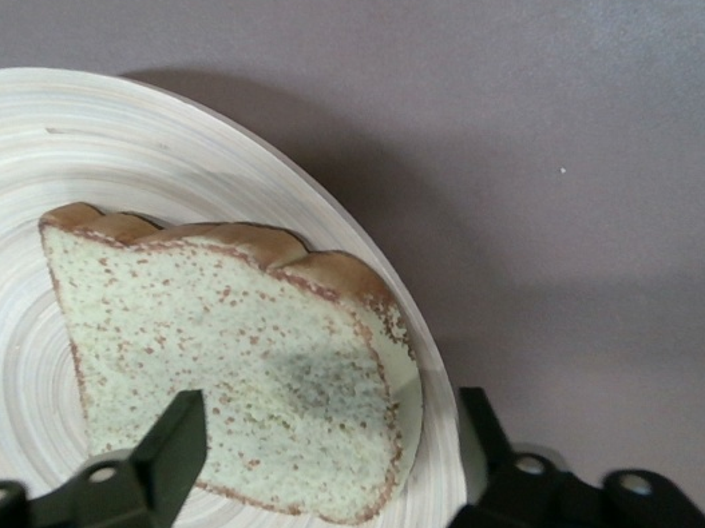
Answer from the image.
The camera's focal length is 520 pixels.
the bread @ 230,336 grip opening - 120 mm
